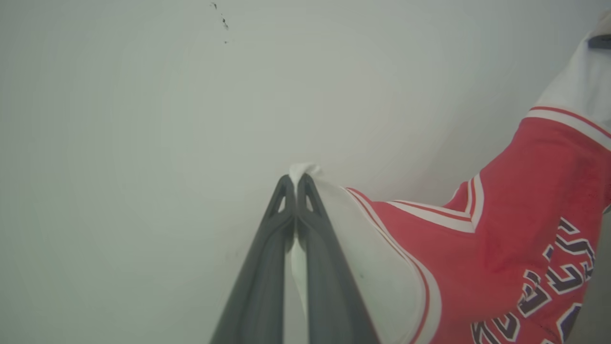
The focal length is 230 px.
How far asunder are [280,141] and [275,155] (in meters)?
0.018

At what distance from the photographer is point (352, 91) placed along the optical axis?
0.939 ft

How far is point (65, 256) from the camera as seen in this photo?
0.769 feet

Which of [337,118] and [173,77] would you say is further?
[337,118]

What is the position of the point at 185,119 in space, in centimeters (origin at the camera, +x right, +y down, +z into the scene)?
(-12.3, -4.8, 24.2)

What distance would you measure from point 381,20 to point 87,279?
463mm

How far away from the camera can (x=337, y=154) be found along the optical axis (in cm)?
29.9

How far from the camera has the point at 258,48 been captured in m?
0.248

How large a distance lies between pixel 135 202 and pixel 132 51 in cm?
15.2

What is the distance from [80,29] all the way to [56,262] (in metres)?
0.250

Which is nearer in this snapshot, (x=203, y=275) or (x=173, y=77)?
(x=173, y=77)

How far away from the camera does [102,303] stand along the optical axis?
0.839 feet

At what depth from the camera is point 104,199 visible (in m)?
0.235

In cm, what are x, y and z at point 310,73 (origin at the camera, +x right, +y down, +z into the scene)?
(0.7, -10.6, 26.8)

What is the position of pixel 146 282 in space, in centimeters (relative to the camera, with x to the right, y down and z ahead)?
(-18.3, 13.7, 26.5)

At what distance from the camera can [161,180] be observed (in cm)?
24.7

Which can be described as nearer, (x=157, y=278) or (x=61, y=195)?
(x=61, y=195)

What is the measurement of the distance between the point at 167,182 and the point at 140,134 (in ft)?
0.184

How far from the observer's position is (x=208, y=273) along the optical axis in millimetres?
285

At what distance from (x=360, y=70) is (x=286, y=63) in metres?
0.092

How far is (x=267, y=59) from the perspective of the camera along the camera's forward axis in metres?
0.252
